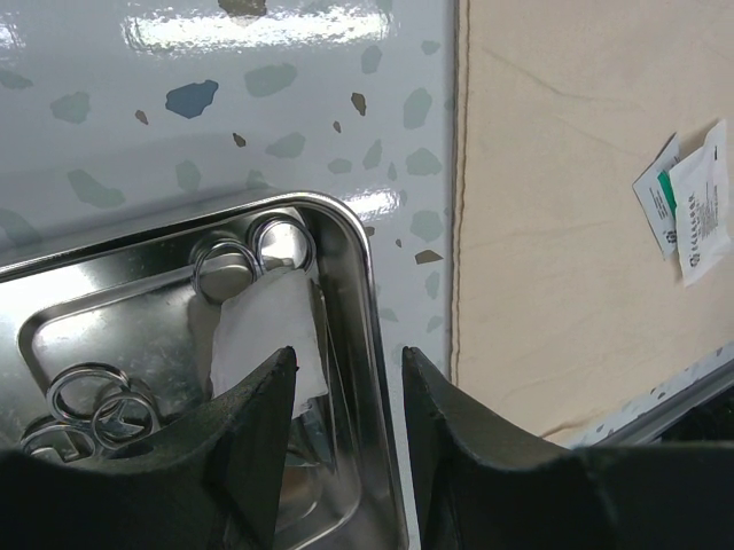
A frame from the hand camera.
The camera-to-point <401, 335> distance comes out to 25 centimetres.
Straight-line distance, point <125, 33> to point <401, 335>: 18 centimetres.
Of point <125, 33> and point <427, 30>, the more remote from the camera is point <427, 30>.
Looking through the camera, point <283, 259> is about 20 centimetres away.
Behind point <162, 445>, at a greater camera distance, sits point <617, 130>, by 20 centimetres.
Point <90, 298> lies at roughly 17 centimetres from the camera.
